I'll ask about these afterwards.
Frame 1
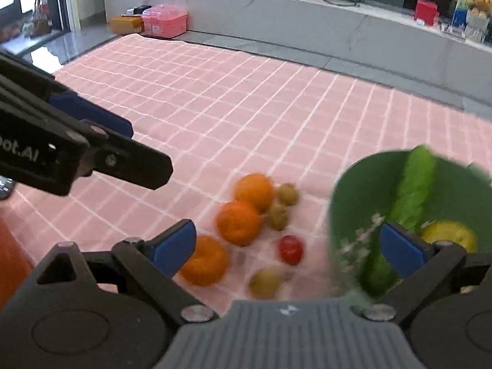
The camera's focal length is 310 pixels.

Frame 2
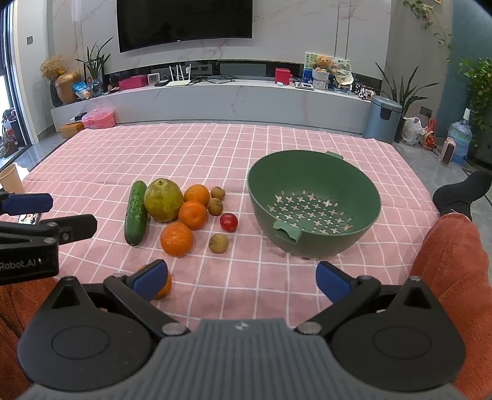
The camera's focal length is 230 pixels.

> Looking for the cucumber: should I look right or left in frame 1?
right
